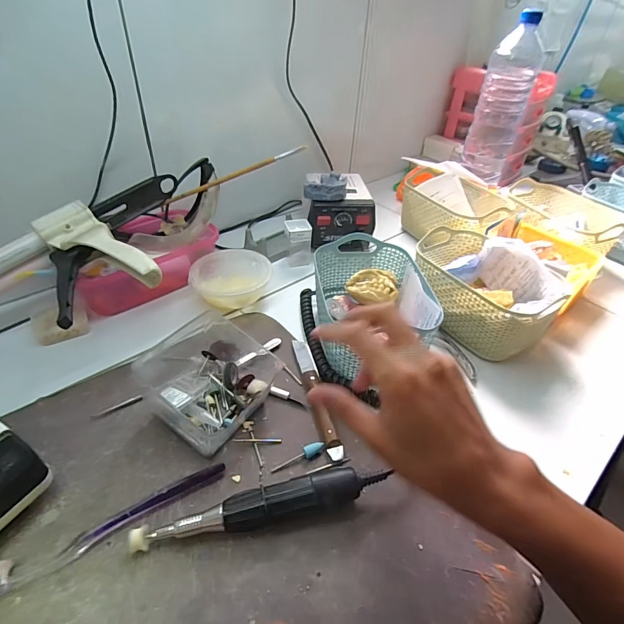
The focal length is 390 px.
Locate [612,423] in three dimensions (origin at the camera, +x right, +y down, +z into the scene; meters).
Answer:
(0.307, 0.114, 0.399)

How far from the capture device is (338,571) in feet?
0.926

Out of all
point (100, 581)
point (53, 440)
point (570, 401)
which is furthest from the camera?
point (570, 401)

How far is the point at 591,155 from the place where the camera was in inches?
36.67

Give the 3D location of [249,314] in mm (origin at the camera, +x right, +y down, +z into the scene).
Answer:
(-78, 3, 489)

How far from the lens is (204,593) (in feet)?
0.878

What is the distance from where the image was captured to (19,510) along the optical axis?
0.283 metres

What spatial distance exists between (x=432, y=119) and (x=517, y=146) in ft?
0.661

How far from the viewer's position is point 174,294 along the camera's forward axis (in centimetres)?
50.8

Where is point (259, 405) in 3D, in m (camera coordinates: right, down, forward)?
(-0.052, 0.093, 0.386)

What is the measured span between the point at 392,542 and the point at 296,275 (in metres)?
0.370

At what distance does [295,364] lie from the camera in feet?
1.407

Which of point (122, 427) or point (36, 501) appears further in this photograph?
point (122, 427)

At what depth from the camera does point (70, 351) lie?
0.431 meters

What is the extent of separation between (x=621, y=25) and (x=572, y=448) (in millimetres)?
1764

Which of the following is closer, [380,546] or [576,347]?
[380,546]

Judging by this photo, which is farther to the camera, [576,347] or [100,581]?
[576,347]

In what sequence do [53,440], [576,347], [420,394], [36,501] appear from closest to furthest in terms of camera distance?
[420,394] < [36,501] < [53,440] < [576,347]

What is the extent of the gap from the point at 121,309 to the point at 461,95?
0.805m

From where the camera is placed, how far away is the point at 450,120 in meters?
0.874

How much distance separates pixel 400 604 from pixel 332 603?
0.151 ft

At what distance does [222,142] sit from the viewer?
2.373 feet

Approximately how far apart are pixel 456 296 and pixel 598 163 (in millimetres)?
795
